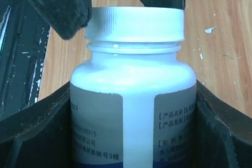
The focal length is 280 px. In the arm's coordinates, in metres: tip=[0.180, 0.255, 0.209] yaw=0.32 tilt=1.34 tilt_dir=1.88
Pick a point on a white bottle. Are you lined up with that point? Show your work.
White bottle: at (132, 119)
Where the gripper would land, going straight down: (135, 82)
Error right in the picture ≈ 0.000 m
Error up in the picture ≈ -0.031 m
Picture right, in the arm's axes = (cos(yaw), sin(yaw)) = (cos(0.32), sin(0.32)) = (0.949, 0.315)
Picture up, in the arm's axes = (-sin(yaw), cos(yaw)) = (-0.315, 0.949)
Move = error right × picture right + error up × picture up = 0.000 × (0.949, 0.315) + (-0.031) × (-0.315, 0.949) = (0.010, -0.029) m
New position = tip + move = (0.180, 0.255) + (0.010, -0.029) = (0.190, 0.226) m
Distance to move = √(0.010² + (-0.029)²) = 0.031 m
Lined up (within 0.02 m)? 0.031 ≥ 0.02, so no
